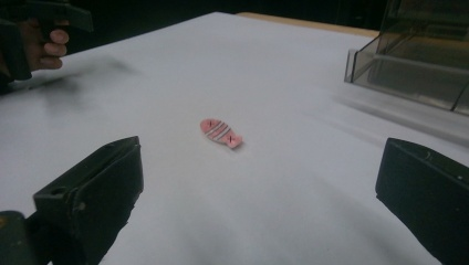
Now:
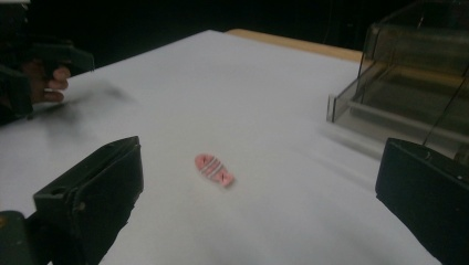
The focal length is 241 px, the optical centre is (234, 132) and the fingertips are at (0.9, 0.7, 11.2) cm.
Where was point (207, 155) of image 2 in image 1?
[214, 120]
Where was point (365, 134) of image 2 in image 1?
[389, 93]
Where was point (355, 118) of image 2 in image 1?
[378, 75]
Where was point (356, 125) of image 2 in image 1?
[378, 85]
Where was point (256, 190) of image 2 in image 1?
[266, 151]
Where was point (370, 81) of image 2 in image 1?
[390, 44]
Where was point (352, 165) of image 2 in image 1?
[371, 129]
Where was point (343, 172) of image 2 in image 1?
[362, 136]
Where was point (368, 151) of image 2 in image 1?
[389, 116]
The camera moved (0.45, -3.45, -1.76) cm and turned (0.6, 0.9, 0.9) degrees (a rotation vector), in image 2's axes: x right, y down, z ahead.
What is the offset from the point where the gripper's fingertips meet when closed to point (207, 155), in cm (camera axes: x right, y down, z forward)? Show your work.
Same point in image 1: (214, 120)
Lens distortion: small
Corrected for the turn = (214, 120) rotated by (-0.6, -0.9, -0.9) degrees = (210, 123)
Parallax in y = 123 - 155 = -32 px
Pixels from centre = 123 - 132 = -9 px
Depth = (focal length × move down - pixels from centre × move ahead) / parallax = (241 × (-3.45) - (-9) × (-1.76)) / (-32) = (-831.45 - 15.84) / (-32) = -847.29 / (-32) = 26.5 cm
Right of the camera = (x - centre x) × depth / focal length = (207 - 234) × 26.5 / 241 = -3.0 cm
Down from the camera = (y - centre y) × depth / focal length = (155 - 132) × 26.5 / 241 = 2.5 cm
Offset = (right, down, depth) - fingertips = (-3.0, 2.5, 26.5) - (0.9, 0.7, 11.2) = (-3.9, 1.8, 15.3) cm
Would closing now pinch that exact spot? no
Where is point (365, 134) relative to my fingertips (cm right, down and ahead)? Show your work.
Same point in image 1: (389, 93)
Lens distortion: small
Corrected for the turn = (389, 93) rotated by (-0.6, -0.9, -0.9) degrees = (383, 94)
Parallax in y = 94 - 134 = -40 px
Pixels from centre = 94 - 132 = -38 px
Depth = (focal length × move down - pixels from centre × move ahead) / parallax = (241 × (-3.45) - (-38) × (-1.76)) / (-40) = (-831.45 - 66.88) / (-40) = -898.33 / (-40) = 22.5 cm
Right of the camera = (x - centre x) × depth / focal length = (365 - 234) × 22.5 / 241 = 12.2 cm
Down from the camera = (y - centre y) × depth / focal length = (134 - 132) × 22.5 / 241 = 0.2 cm
Offset = (right, down, depth) - fingertips = (12.2, 0.2, 22.5) - (0.9, 0.7, 11.2) = (11.3, -0.5, 11.3) cm
Would closing now pinch that exact spot? no
